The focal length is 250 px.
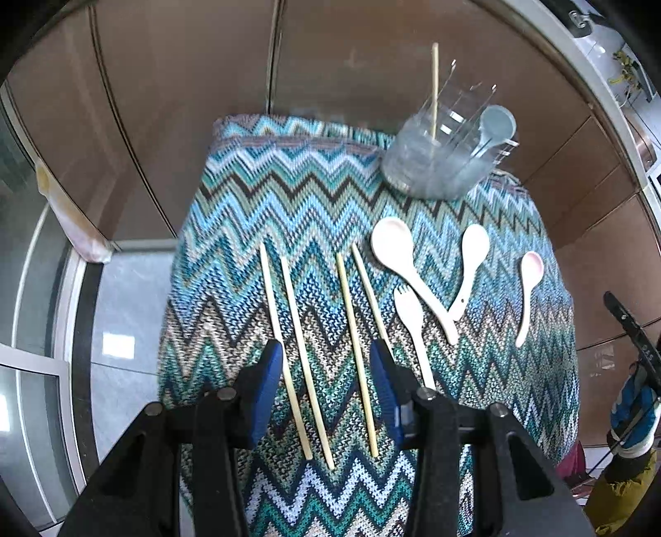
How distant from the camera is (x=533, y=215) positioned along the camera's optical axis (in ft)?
1.21

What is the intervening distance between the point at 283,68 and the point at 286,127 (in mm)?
90

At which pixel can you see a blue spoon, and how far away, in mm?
(496,127), 218 mm

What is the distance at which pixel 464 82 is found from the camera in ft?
0.81

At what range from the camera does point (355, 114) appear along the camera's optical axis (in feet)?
1.07

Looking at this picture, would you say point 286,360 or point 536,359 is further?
point 536,359

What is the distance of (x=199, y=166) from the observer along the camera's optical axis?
391mm

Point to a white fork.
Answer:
(413, 331)

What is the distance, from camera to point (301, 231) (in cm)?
24.8

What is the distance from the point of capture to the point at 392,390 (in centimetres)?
8.0

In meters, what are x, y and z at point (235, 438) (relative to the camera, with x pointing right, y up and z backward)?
(-0.028, -0.048, -0.062)

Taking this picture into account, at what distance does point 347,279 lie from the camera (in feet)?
0.79

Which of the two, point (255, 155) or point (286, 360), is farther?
point (255, 155)

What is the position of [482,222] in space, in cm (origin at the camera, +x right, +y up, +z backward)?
(22.8, 8.2, -31.8)

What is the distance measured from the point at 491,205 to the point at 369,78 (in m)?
0.27

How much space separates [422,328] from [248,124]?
33.9 cm

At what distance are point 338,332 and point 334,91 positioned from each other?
0.32 m

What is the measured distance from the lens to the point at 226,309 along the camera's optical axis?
195 millimetres

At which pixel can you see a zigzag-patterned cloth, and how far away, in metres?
(289, 197), 0.261 metres

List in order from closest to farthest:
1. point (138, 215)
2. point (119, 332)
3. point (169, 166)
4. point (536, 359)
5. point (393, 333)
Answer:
1. point (393, 333)
2. point (536, 359)
3. point (169, 166)
4. point (138, 215)
5. point (119, 332)

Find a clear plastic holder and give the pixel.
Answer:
[443, 161]
